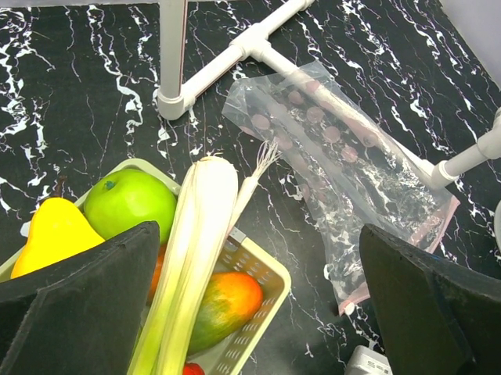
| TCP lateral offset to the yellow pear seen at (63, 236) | 149 millimeters to the left |
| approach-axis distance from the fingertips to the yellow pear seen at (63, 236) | 54 millimeters |
